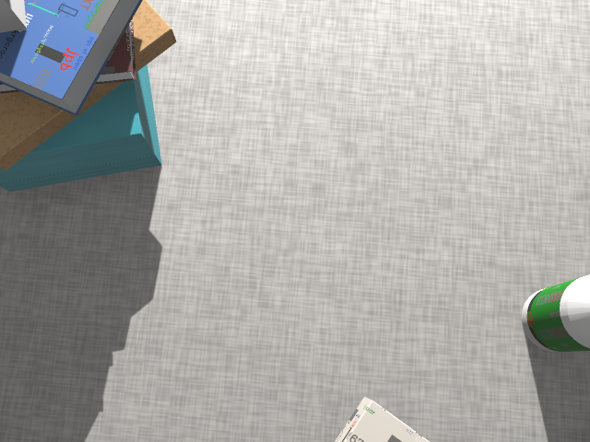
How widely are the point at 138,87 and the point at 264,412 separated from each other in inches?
12.89

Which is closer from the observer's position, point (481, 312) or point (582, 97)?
point (481, 312)

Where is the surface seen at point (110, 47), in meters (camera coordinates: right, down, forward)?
(-0.155, -0.146, 0.526)

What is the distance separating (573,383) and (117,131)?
1.596 ft

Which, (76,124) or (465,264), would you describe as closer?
(76,124)

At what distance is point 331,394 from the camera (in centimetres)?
59.5

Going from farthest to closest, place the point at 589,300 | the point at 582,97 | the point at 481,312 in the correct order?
the point at 582,97
the point at 481,312
the point at 589,300

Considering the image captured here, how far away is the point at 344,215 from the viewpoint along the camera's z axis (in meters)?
0.634

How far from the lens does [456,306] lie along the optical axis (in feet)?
2.013

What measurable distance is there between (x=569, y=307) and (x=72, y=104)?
1.424 feet

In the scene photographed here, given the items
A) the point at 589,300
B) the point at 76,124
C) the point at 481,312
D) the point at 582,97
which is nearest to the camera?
the point at 589,300

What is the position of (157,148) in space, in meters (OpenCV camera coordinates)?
(-0.139, -0.073, 0.633)

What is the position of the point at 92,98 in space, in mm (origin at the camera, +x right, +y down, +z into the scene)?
(-179, -109, 554)

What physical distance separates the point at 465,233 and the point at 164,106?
33.8cm

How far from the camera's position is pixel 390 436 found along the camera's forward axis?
1.730 feet

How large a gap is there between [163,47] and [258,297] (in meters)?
0.252

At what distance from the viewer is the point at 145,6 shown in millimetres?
559

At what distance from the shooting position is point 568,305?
0.508m

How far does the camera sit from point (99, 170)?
62.7cm

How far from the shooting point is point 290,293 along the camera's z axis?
0.616 m

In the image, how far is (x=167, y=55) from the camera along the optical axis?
67.4cm

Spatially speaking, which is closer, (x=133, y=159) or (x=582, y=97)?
(x=133, y=159)

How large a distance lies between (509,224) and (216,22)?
37.7 cm
